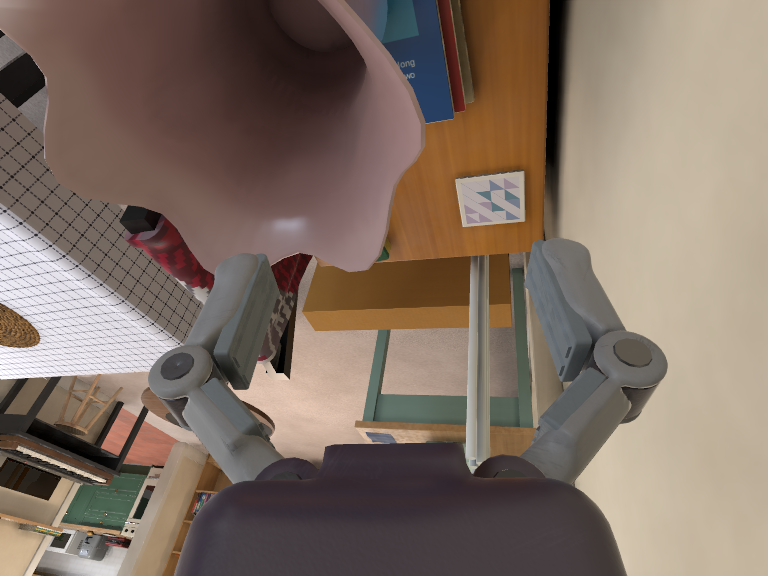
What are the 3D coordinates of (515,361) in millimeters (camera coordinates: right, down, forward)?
(782, 437, 2564)

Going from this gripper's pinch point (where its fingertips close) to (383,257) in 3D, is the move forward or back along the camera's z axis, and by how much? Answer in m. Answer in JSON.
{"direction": "forward", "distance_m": 0.651}

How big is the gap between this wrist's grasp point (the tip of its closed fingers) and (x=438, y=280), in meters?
1.032

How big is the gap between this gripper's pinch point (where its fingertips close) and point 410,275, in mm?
1062

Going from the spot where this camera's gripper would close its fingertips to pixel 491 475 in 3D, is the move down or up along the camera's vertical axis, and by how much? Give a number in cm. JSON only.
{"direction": "down", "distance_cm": 3.6}

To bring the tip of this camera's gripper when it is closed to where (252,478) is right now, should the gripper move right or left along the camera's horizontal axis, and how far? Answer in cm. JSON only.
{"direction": "left", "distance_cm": 2.7}

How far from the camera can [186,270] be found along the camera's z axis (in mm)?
578

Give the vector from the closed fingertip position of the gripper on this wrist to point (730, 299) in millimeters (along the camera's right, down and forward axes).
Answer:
(117, 10, 31)

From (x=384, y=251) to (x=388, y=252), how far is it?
0.051 feet

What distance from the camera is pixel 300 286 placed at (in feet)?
7.461

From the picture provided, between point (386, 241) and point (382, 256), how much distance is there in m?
0.028

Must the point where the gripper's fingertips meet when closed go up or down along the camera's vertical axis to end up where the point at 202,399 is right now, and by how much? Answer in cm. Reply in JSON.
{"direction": "down", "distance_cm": 2.8}

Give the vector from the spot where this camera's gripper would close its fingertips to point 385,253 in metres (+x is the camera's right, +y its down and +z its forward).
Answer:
(-0.001, -0.055, 0.642)

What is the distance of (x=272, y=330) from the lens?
0.764 meters

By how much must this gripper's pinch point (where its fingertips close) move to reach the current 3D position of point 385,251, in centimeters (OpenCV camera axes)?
(-0.1, -5.8, 63.9)

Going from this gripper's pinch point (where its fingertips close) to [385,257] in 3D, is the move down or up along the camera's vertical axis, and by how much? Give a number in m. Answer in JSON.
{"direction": "up", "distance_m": 0.048}

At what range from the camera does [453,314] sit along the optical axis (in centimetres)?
110.6

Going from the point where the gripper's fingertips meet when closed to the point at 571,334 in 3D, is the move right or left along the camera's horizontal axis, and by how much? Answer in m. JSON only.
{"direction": "right", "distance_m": 0.035}

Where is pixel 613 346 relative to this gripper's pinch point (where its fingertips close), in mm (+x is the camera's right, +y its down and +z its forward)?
(41, 18, -35)
